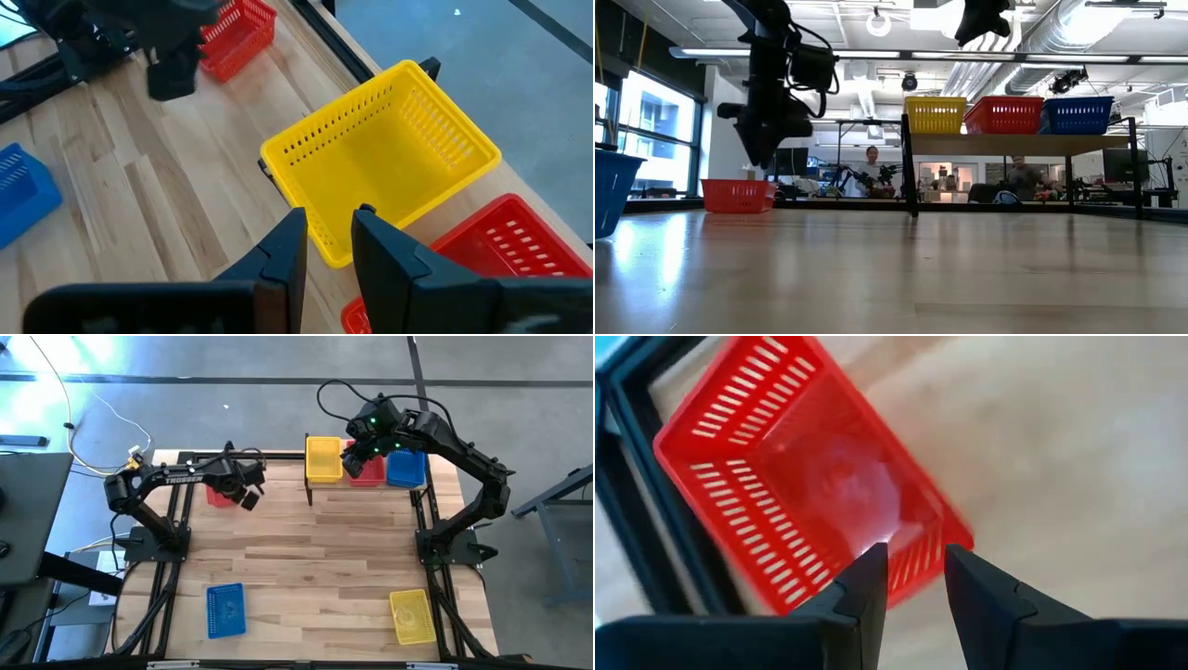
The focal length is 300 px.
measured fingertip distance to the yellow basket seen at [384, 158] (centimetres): 20.6
